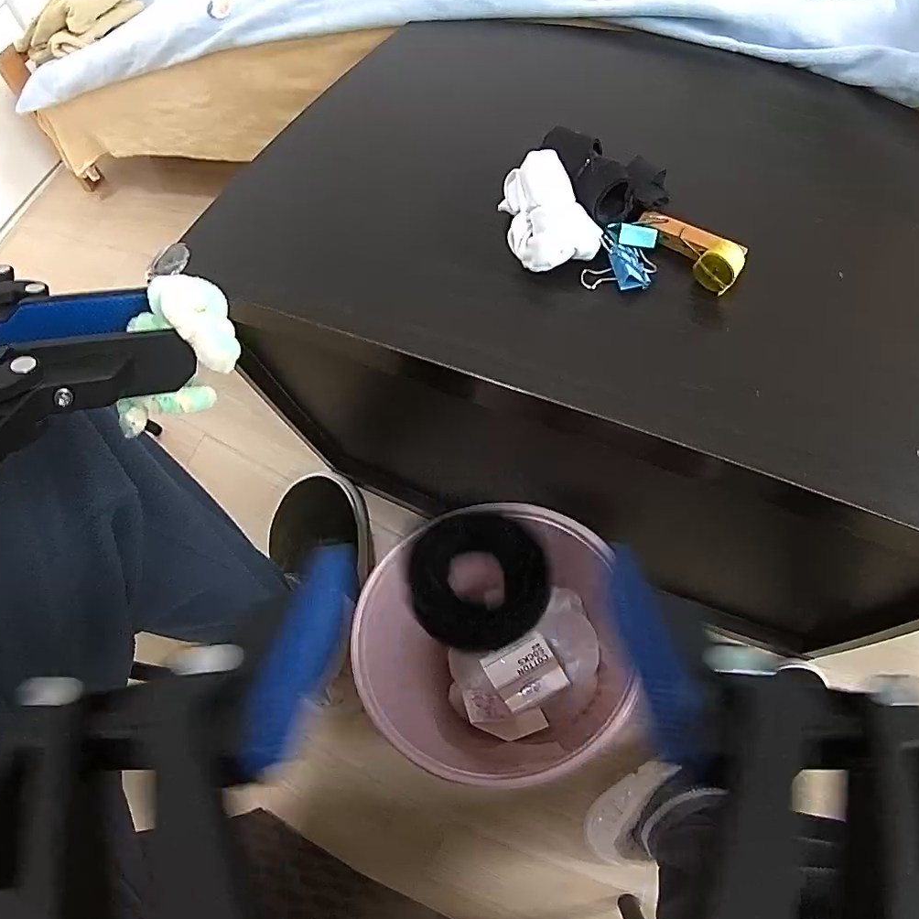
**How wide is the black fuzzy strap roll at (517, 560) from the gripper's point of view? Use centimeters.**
10.9 cm

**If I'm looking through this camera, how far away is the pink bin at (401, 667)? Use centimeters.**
44.0 cm

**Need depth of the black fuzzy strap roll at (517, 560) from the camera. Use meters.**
0.420 m

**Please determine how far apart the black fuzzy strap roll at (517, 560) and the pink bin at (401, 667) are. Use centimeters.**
14.1 cm

